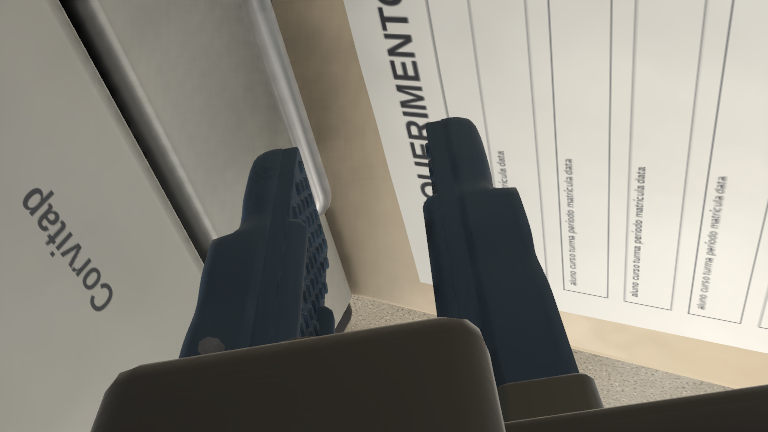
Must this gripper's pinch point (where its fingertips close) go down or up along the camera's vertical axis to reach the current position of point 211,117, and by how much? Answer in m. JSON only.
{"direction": "up", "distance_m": 0.028}

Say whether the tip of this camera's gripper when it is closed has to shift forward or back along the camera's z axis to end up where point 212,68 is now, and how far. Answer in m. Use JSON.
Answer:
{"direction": "forward", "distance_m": 0.089}

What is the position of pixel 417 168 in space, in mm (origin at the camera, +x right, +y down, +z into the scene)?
(14, -20, 301)

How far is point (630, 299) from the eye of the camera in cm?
30.6

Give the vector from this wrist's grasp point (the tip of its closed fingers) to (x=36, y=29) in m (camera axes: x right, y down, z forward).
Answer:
(-0.087, -0.042, 0.025)

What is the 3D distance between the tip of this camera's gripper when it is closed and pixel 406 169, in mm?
147

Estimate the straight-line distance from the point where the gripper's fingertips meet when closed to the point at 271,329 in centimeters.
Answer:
5.9

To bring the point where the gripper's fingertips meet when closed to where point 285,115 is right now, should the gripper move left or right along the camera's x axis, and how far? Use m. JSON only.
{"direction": "left", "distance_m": 0.031}

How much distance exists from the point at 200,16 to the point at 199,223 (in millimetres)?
74

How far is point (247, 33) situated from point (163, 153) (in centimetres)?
5.7

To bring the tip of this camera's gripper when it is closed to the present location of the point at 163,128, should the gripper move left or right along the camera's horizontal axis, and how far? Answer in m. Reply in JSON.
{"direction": "left", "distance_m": 0.069}

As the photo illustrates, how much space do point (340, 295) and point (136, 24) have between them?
194 millimetres

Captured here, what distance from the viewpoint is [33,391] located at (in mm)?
202

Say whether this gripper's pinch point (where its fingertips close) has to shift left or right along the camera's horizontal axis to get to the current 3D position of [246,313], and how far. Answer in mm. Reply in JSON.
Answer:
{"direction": "left", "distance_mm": 19}

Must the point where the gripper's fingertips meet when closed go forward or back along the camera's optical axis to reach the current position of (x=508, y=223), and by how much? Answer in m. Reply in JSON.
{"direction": "back", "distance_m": 0.043}

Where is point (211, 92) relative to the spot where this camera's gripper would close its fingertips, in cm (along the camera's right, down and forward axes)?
(-5.8, -3.7, 9.0)

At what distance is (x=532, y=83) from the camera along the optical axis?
0.806ft

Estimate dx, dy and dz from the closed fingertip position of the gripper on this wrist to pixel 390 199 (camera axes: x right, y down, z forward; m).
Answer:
(0.005, -0.001, 0.166)

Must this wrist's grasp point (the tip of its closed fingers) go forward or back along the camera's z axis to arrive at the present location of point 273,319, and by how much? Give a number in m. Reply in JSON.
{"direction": "back", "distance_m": 0.050}

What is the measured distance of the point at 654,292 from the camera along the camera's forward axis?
0.30 meters
